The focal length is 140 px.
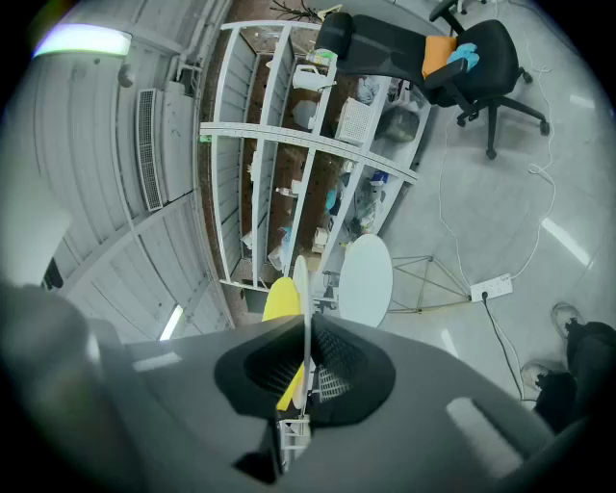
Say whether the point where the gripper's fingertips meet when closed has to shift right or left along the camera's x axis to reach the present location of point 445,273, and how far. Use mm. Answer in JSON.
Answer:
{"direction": "right", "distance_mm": 907}

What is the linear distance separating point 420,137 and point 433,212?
0.66 metres

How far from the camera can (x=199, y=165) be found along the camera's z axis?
1.54m

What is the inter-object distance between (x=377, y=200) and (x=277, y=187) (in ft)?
4.04

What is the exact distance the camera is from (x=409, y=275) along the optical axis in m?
1.06

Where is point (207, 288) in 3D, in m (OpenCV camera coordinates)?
(-2.229, 0.956, 2.696)

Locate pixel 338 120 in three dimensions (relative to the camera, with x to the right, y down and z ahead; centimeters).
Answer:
(28.3, -126.0, 121.2)

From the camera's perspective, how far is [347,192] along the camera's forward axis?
4.127 feet

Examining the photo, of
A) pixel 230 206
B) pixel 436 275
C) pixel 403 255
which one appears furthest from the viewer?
pixel 230 206

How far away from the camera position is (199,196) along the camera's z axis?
175.2 cm

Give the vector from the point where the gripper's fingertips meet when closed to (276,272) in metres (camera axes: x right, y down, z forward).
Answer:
(-0.644, 0.501, 2.627)

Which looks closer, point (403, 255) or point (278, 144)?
point (403, 255)

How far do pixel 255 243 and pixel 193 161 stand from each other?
1345mm

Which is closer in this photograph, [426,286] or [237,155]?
[426,286]

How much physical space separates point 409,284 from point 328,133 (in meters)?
1.72

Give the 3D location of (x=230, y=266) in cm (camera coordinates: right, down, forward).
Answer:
(-117.5, 32.3, 197.0)

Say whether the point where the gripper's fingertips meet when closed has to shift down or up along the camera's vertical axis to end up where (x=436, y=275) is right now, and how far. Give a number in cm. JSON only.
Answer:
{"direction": "down", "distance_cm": 16.9}

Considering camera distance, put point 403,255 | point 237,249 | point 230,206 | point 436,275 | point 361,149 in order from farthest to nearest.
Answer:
point 237,249
point 230,206
point 403,255
point 361,149
point 436,275

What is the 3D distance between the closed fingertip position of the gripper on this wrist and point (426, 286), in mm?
1183

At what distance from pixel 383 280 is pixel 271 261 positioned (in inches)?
61.13

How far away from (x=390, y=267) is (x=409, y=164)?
116.0 cm

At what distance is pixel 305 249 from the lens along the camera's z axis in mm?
1793

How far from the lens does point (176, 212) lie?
1716 millimetres

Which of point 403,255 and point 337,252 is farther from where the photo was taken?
point 337,252

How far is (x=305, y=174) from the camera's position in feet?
3.76

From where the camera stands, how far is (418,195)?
1096mm

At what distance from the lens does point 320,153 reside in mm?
1564
